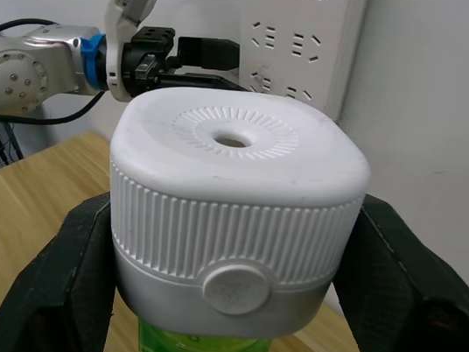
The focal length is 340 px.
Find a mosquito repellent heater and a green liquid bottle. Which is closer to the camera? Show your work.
Mosquito repellent heater: at (239, 210), depth ≈ 6.1 cm
Green liquid bottle: at (203, 350), depth ≈ 8.2 cm
Comparison: 6.1 < 8.2
Closer: mosquito repellent heater
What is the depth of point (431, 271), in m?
0.061
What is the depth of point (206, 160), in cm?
6.4
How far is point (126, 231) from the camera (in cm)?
6.9
